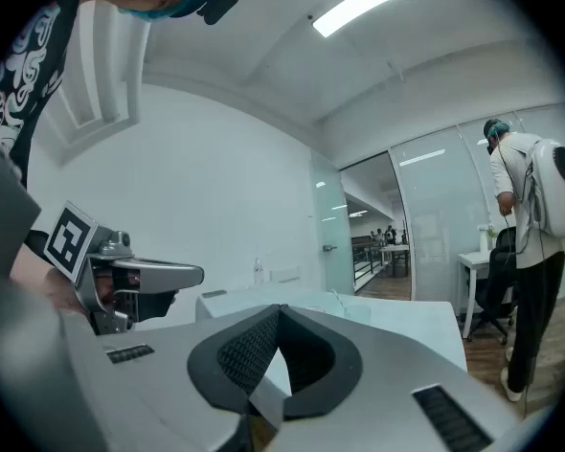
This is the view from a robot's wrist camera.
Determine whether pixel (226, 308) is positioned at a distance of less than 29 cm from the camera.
no

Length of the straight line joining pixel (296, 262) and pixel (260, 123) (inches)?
64.0

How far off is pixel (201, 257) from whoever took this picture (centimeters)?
90.0

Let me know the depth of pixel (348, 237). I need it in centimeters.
213.6

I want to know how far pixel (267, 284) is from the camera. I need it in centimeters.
105.7

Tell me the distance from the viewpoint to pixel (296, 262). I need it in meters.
1.434

